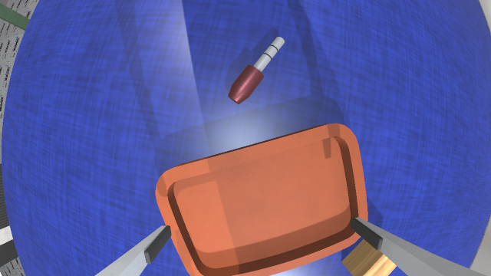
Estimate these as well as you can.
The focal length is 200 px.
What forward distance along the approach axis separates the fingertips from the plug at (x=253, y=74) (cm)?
1.6cm
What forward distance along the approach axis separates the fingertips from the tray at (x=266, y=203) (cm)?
2.7cm
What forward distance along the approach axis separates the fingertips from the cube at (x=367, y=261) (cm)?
1.0cm
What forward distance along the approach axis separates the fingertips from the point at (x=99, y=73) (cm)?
2.6cm
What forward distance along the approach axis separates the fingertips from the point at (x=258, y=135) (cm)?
3.0cm
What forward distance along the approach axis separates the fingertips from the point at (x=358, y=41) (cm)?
3.1cm
